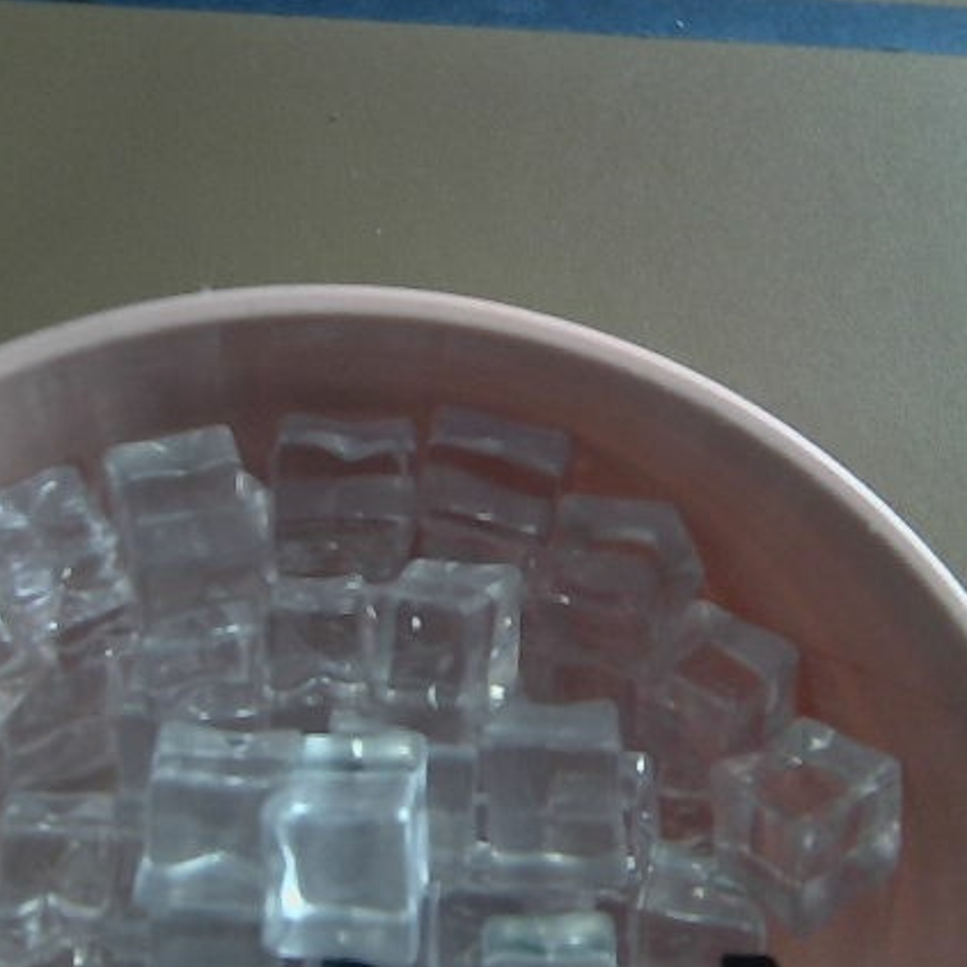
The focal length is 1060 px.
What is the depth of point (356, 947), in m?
0.162
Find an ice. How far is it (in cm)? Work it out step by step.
Position in the image: (807, 807)
Edge pixels: (729, 873), (891, 756)
Size in the image = √((891 − 729)² + (873 − 756)²) = 200 px
True size ≈ 3.3 cm
Distance from the camera = focal length × true size / size in the image = 1060 × 3.3 / 200 = 17.5 cm
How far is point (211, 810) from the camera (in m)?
0.164
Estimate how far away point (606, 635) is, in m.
0.177
